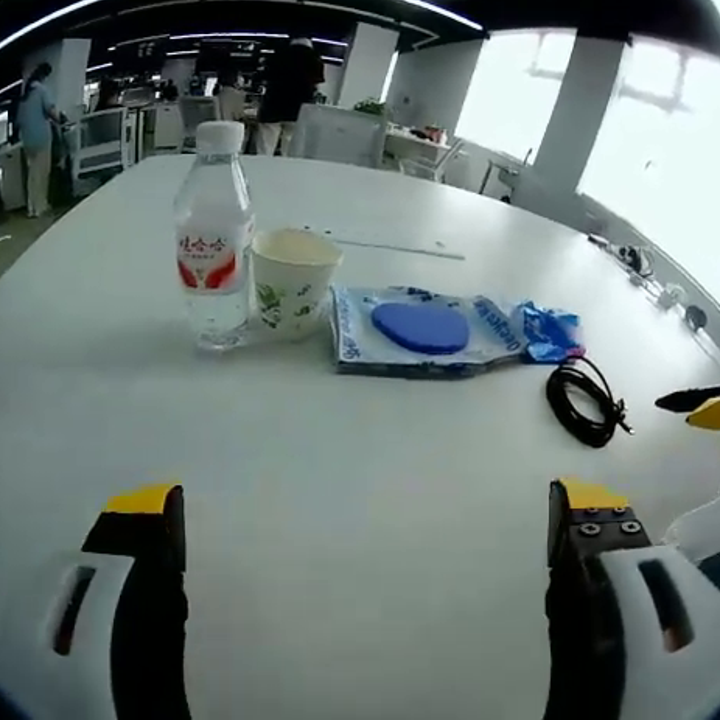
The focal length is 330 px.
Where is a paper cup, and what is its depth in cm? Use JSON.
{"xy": [293, 282], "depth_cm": 24.0}
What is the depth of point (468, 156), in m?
3.243
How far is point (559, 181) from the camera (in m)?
2.245
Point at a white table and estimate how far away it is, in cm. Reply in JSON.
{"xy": [327, 471], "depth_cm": 20.5}
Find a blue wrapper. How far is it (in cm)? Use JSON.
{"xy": [548, 332], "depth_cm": 38.9}
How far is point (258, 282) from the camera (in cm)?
24.8
